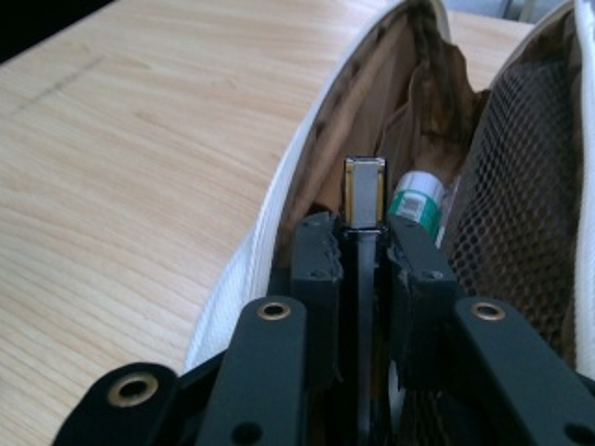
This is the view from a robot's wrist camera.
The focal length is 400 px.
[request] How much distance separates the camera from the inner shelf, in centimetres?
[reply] No inner shelf in view, so I can't say.
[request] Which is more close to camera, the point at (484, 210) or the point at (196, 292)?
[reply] The point at (484, 210)
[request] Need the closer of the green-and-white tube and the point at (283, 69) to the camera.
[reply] The green-and-white tube
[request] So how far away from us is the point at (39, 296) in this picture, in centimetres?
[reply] 21.3 cm
